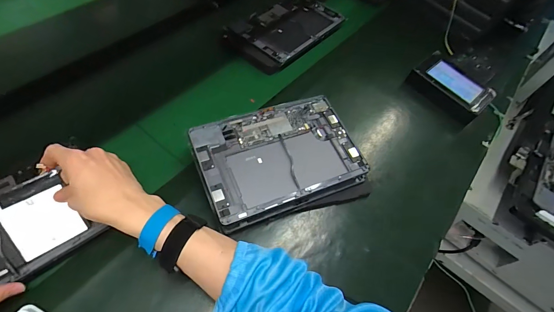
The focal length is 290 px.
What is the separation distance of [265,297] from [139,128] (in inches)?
14.67

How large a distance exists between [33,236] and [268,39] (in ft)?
1.82

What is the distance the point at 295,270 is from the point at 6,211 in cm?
35.9

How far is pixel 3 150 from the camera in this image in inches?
19.48

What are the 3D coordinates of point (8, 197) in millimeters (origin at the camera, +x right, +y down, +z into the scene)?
(-332, 51, 361)

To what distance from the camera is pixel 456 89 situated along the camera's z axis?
0.65m

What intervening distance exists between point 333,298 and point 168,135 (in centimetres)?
38.0

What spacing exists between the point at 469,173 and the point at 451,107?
9.83 inches

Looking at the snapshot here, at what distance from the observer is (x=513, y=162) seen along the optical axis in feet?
1.86

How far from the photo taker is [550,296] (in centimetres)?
59.0

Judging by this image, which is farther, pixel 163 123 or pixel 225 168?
pixel 163 123

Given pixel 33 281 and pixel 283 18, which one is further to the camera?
pixel 283 18

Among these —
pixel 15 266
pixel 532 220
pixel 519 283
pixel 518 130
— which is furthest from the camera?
pixel 518 130

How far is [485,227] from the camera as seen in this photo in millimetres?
592

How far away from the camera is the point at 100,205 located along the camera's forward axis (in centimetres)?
32.4

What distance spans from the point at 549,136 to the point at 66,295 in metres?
0.89

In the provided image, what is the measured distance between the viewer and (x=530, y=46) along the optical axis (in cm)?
90.1

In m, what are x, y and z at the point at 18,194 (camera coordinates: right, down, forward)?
(-0.326, 0.048, 0.368)

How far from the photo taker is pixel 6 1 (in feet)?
2.37

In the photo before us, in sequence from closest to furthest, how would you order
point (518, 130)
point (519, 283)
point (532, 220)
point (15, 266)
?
point (15, 266) → point (532, 220) → point (519, 283) → point (518, 130)

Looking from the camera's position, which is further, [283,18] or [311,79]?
[283,18]

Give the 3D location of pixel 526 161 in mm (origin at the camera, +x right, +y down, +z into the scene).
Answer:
(485, 11, 575)

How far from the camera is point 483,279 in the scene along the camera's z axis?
0.65 meters
